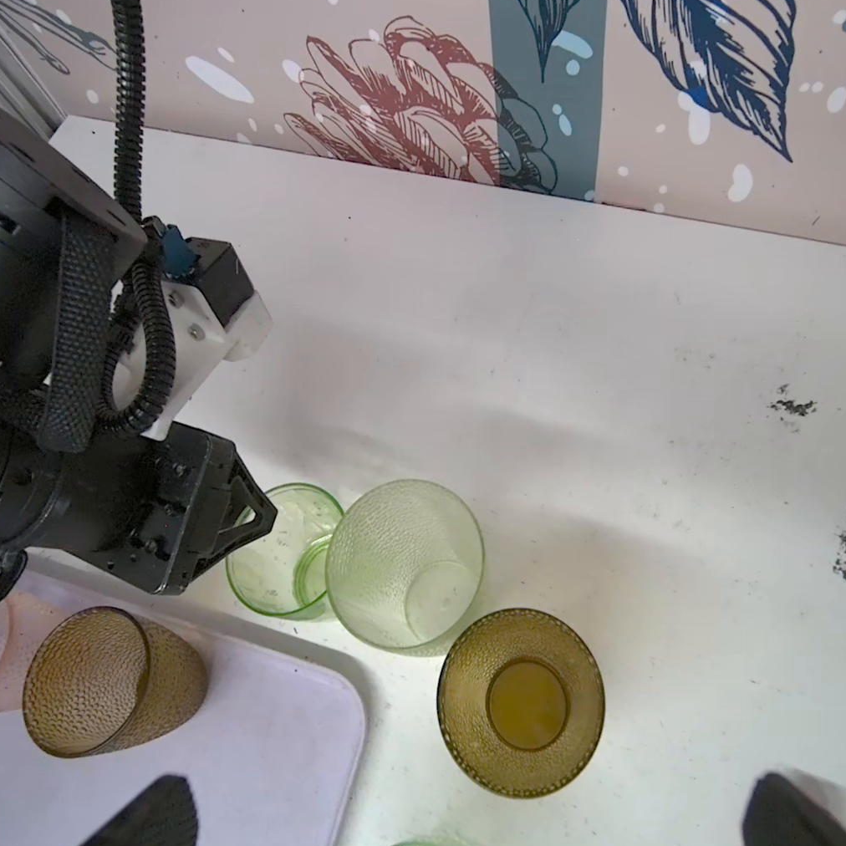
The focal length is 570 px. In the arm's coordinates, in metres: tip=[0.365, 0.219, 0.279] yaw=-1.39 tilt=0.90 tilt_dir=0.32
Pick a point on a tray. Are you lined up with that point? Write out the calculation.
Tray: pixel (2, 807)
Going straight down, the gripper lands at: (530, 767)
Offset right in the picture: about -0.348 m
Offset up in the picture: about -0.026 m
Picture right, in the arm's axes = (cos(yaw), sin(yaw)) = (cos(-1.39), sin(-1.39)) = (0.180, -0.984)
Picture up, in the arm's axes = (-sin(yaw), cos(yaw)) = (0.984, 0.180)
Move = offset right * picture right + offset up * picture up = -0.348 * (0.180, -0.984) + (-0.026) * (0.984, 0.180) = (-0.088, 0.338) m
Goal = tip + move = (0.365, 0.219) + (-0.088, 0.338) = (0.277, 0.557) m
Distance to move = sqrt((-0.088)^2 + 0.338^2) = 0.349 m
Lined up (within 0.02 m)? 0.349 >= 0.02, so no
